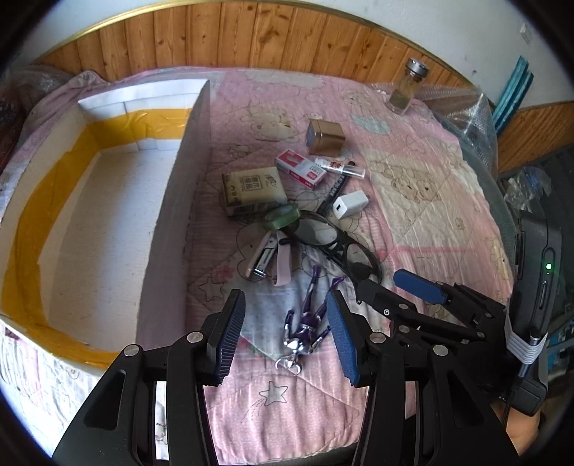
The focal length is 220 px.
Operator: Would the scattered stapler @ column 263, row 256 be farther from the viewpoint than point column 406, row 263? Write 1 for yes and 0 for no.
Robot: 0
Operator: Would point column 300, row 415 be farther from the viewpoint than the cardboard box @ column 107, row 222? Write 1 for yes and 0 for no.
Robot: 0
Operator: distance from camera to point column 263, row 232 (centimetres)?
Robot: 26.8 centimetres
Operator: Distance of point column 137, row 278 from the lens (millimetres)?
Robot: 211 millimetres
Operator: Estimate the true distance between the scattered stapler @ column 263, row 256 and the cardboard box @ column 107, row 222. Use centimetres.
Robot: 22.2 centimetres
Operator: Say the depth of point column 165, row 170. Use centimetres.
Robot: 28.2 centimetres
